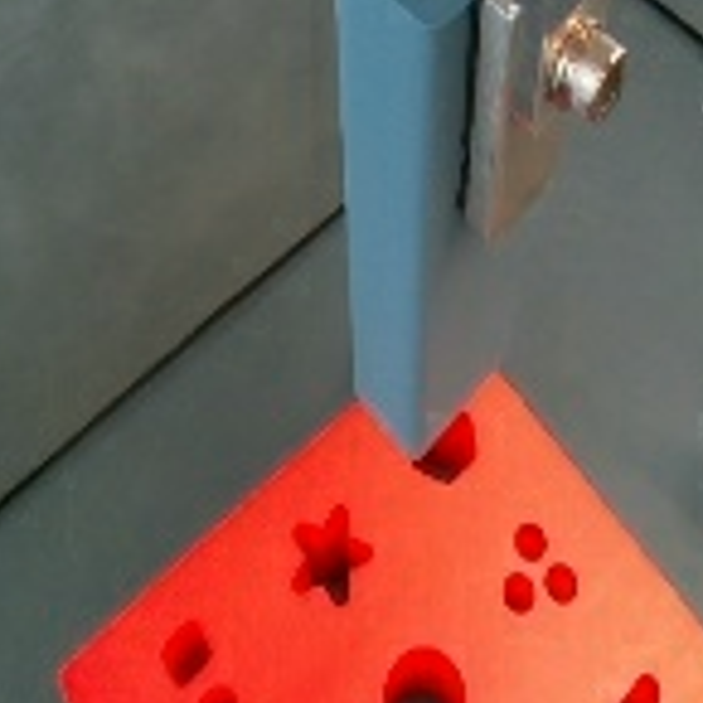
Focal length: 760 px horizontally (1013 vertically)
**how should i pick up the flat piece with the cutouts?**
grip it by its outer edges

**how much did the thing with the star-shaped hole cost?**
i can't tell its price from a photo.

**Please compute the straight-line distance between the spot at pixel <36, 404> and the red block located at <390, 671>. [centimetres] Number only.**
22.8

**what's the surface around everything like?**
plain and grey, with dark seam lines

